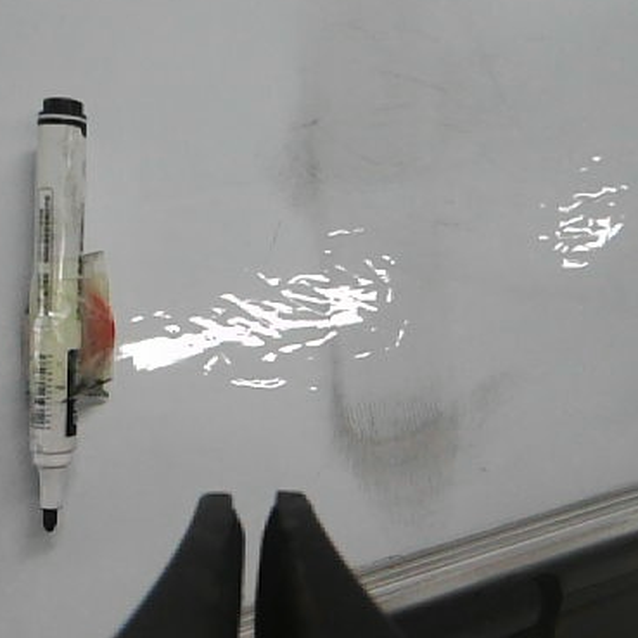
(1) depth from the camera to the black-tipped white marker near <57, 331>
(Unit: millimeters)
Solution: Approximately 269mm.
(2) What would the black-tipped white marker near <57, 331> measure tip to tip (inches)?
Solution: Approximately 5in.
